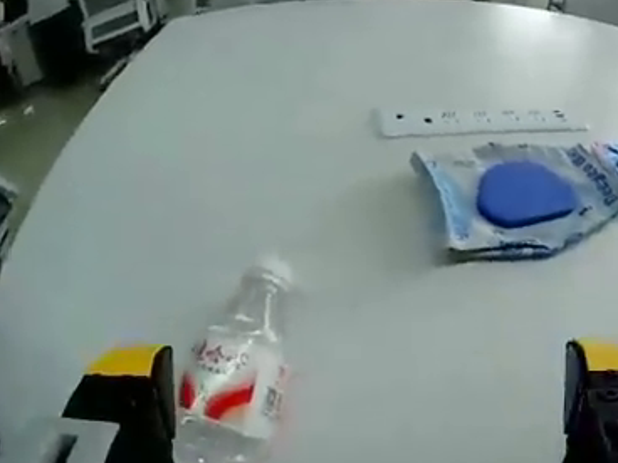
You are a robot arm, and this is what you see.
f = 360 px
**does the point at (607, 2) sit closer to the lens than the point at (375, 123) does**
No

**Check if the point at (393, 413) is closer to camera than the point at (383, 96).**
Yes

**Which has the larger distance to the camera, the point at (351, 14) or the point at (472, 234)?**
The point at (351, 14)

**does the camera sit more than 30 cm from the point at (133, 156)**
Yes

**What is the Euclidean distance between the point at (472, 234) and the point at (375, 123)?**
18.2 cm

